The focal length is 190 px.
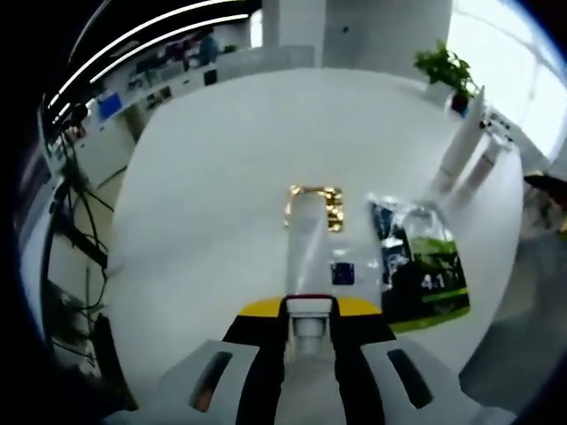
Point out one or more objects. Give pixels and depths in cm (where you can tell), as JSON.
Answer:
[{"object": "sachet", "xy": [416, 261], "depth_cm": 16.7}, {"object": "potted plant", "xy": [447, 71]}, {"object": "gold packet", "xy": [335, 209], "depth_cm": 21.1}]

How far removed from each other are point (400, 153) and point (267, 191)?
0.243 metres

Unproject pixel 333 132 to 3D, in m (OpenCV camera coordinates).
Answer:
(0.060, -0.158, 0.319)

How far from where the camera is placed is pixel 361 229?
0.194m

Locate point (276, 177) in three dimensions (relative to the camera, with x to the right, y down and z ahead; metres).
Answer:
(-0.031, -0.053, 0.242)

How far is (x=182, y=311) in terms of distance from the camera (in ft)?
0.452

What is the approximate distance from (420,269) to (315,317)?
132 millimetres

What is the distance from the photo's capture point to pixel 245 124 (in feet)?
1.125

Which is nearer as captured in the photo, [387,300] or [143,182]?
[387,300]

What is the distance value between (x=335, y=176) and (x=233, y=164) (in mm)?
150

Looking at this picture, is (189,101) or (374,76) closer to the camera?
(189,101)

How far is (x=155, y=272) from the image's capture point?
15.8cm

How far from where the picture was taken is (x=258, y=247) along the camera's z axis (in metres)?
0.182

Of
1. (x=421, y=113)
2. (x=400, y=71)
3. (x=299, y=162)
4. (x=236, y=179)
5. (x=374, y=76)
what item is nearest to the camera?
(x=236, y=179)

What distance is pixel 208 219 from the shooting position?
0.662ft

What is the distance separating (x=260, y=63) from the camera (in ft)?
2.638

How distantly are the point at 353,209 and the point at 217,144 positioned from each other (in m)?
0.259

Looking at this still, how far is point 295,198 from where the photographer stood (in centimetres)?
14.8
